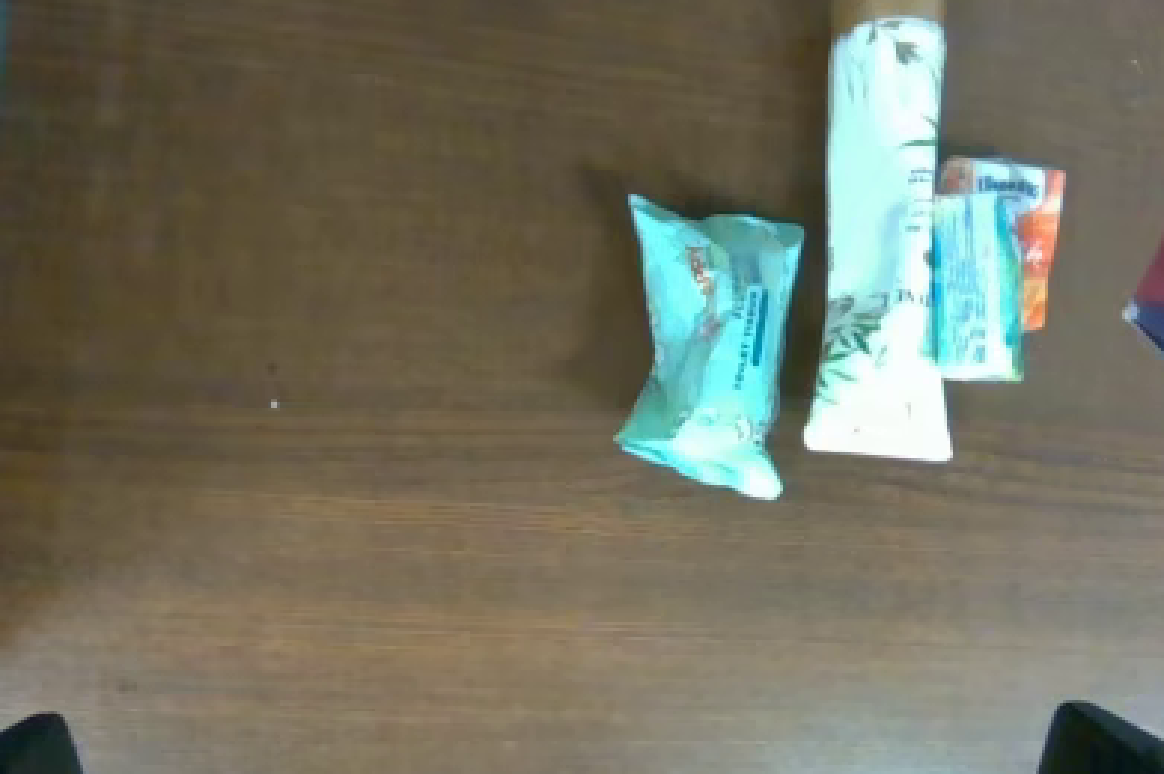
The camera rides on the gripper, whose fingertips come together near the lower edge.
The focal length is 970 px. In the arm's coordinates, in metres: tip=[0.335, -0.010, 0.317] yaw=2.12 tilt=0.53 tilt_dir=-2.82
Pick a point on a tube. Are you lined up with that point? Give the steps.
Tube: pixel (879, 418)
Going straight down, the gripper lands at: (465, 541)
Gap right in the picture ≈ 0.169 m
Gap up in the picture ≈ 0.055 m
Picture right, in the arm's axes = (cos(yaw), sin(yaw)) = (cos(2.12), sin(2.12)) = (-0.522, 0.853)
Picture up, in the arm's axes = (-sin(yaw), cos(yaw)) = (-0.853, -0.522)
Move = gap right * picture right + gap up * picture up = 0.169 * (-0.522, 0.853) + 0.055 * (-0.853, -0.522) = (-0.135, 0.115) m
Goal = tip + move = (0.335, -0.010) + (-0.135, 0.115) = (0.200, 0.105) m
Length of the move = sqrt((-0.135)^2 + 0.115^2) = 0.177 m
Lined up (within 0.02 m)? 0.177 >= 0.02, so no
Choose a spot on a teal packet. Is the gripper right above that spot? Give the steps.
Teal packet: pixel (721, 260)
Going straight down, the gripper lands at: (465, 541)
Gap right in the picture ≈ 0.099 m
Gap up in the picture ≈ 0.116 m
Picture right, in the arm's axes = (cos(yaw), sin(yaw)) = (cos(2.12), sin(2.12)) = (-0.522, 0.853)
Picture up, in the arm's axes = (-sin(yaw), cos(yaw)) = (-0.853, -0.522)
Move = gap right * picture right + gap up * picture up = 0.099 * (-0.522, 0.853) + 0.116 * (-0.853, -0.522) = (-0.151, 0.024) m
Goal = tip + move = (0.335, -0.010) + (-0.151, 0.024) = (0.184, 0.014) m
Length of the move = sqrt((-0.151)^2 + 0.024^2) = 0.153 m
Lined up (within 0.02 m)? 0.153 >= 0.02, so no
